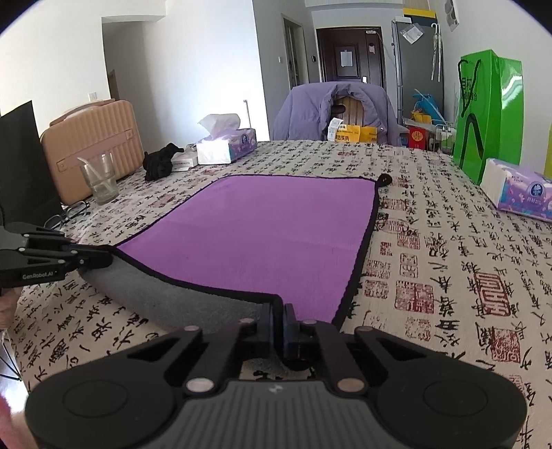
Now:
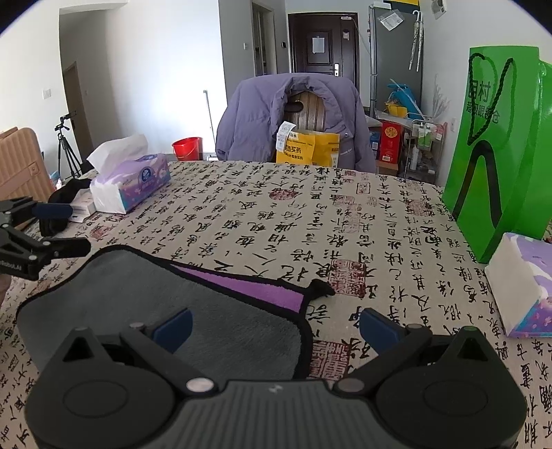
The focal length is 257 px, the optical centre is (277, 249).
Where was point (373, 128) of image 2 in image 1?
[401, 134]
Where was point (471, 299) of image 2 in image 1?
[472, 195]
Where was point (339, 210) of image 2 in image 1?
[385, 160]
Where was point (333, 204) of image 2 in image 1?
[380, 158]
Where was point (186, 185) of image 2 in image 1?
[271, 151]
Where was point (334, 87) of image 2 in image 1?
[370, 92]
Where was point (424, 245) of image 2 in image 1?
[440, 175]
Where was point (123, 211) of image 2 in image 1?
[228, 161]
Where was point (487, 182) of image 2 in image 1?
[475, 136]
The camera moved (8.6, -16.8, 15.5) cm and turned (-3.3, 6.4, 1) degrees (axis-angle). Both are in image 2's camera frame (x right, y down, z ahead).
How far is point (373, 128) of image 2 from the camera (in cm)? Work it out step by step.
Same point in image 1: (401, 134)
Lens distortion: too large to triangulate
Estimated depth ≈ 160.0 cm
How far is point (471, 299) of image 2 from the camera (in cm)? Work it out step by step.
Same point in image 1: (472, 195)
Lens distortion: too large to triangulate
Estimated depth ≈ 20.5 cm
